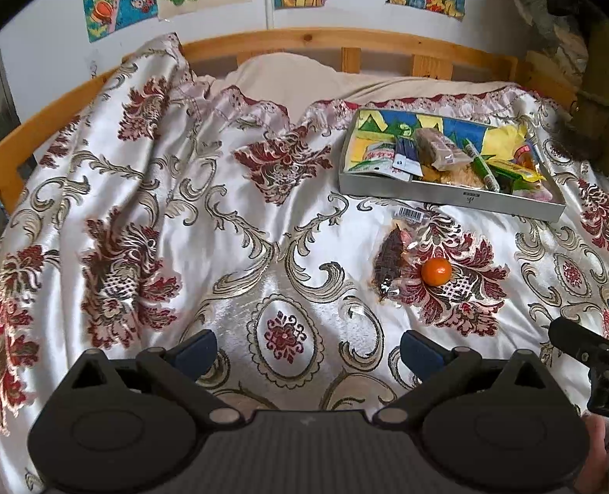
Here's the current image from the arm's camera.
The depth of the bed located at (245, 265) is 27.1 centimetres.
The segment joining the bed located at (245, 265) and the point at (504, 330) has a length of 27.1 centimetres.
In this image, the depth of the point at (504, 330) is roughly 23.0 centimetres.
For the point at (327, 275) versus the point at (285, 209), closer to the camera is the point at (327, 275).
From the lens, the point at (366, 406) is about 18.6 centimetres away.
